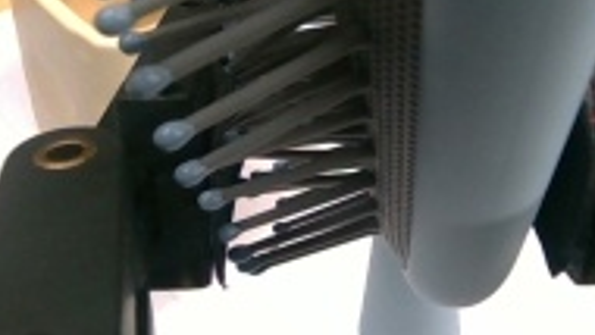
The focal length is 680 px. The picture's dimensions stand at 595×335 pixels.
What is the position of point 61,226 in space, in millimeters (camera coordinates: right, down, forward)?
(-23, 6, 70)

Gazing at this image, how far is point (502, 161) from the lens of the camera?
72 millimetres

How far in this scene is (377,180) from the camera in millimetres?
92

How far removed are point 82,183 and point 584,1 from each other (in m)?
0.054

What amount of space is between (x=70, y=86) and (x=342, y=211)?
0.203m

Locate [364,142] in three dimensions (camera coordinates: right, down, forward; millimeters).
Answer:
(9, -3, 89)

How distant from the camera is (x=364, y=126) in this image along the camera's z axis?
0.087 m

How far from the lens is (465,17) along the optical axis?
0.058m

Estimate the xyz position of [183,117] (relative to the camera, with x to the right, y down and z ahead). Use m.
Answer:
(-0.014, -0.006, 0.083)

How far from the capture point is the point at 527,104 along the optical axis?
0.213 feet

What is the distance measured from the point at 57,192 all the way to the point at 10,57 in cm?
33.9

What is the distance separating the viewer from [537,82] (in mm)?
62

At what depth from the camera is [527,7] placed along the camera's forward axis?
55 mm

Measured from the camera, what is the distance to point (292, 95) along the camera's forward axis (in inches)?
3.28

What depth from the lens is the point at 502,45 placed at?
5.9cm
